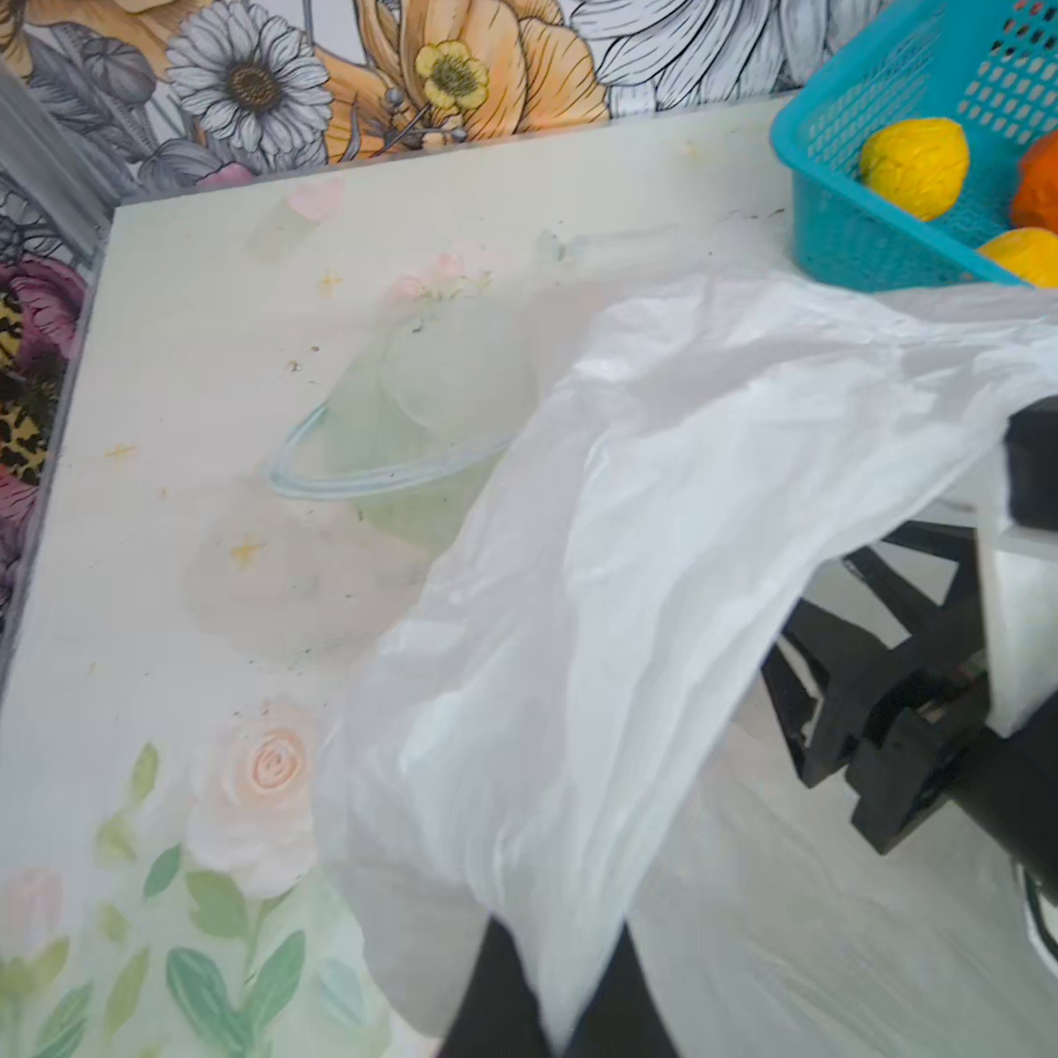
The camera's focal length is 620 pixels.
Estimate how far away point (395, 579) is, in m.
0.41
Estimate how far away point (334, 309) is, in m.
0.50
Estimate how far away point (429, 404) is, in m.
0.46
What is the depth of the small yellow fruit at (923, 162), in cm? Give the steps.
Physical span: about 7.0 cm
Opposite edges: (874, 135), (963, 184)
Span in pixels = sqrt((963 - 874)^2 + (184 - 135)^2) = 102 px
Distance = focal length * physical span / span in pixels = 620 * 7.0 / 102 = 42.5 cm
